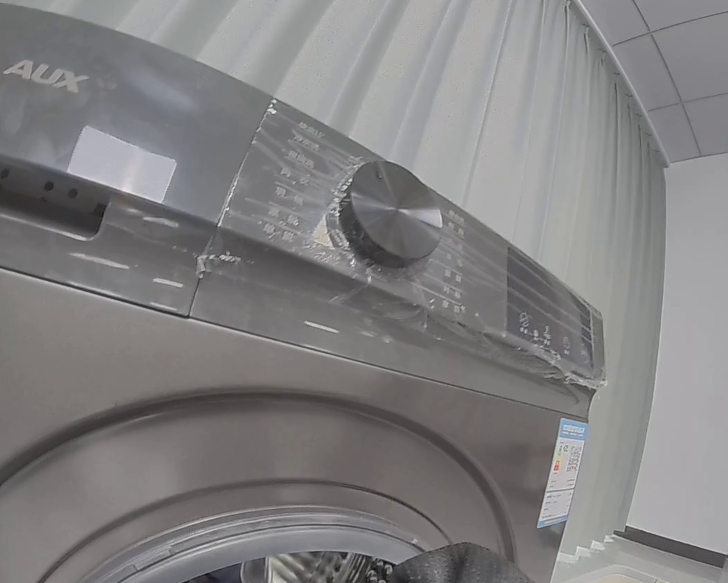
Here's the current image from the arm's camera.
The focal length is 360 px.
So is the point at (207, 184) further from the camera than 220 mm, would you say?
No.
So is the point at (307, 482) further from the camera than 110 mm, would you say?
Yes.
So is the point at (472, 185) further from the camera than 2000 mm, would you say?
No.
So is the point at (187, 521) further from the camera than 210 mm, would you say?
No.
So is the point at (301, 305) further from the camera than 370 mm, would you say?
No.
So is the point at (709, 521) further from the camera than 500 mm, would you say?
Yes.
